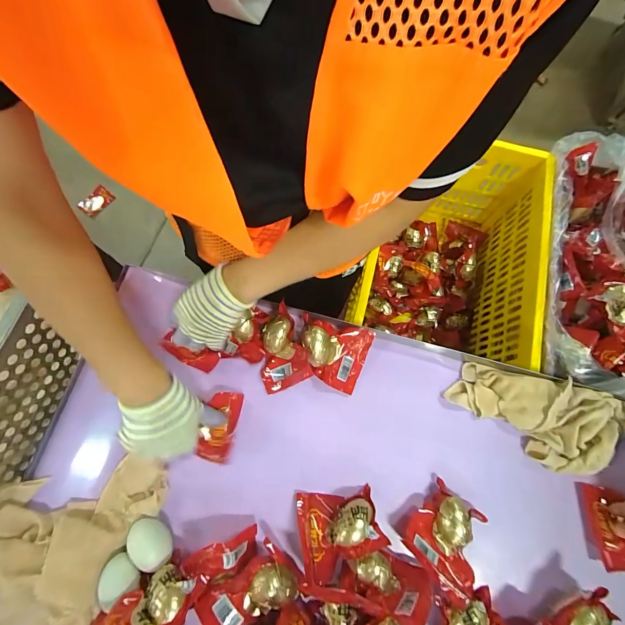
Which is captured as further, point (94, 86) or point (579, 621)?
point (579, 621)

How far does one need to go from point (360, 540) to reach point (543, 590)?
258 millimetres

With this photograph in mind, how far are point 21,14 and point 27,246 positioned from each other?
16.6cm

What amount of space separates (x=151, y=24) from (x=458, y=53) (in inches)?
5.50

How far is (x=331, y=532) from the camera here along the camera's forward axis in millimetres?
416

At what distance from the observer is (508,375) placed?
1.545 ft

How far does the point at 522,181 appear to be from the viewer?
701 mm

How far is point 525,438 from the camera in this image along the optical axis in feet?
1.544

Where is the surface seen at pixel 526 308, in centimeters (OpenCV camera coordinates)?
(37.9, -0.8, 58.3)

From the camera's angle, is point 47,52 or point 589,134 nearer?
point 47,52

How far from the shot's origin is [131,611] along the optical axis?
363mm

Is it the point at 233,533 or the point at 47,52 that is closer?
the point at 47,52

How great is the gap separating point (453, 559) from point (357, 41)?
0.529 meters

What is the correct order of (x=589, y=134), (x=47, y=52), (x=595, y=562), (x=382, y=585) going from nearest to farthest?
(x=47, y=52)
(x=382, y=585)
(x=595, y=562)
(x=589, y=134)

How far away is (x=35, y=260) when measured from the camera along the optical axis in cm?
26.1

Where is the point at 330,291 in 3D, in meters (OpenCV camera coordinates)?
(0.037, -0.043, 0.677)

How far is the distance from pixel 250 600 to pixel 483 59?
0.537 metres

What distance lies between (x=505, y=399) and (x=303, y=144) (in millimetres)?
442

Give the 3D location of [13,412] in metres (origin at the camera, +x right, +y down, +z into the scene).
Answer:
(-0.406, 0.136, 0.446)

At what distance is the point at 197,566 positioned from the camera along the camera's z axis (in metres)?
0.398

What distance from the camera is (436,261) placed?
2.458 ft

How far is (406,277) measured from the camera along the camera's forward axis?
2.423ft

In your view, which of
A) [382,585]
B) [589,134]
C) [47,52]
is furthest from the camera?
[589,134]
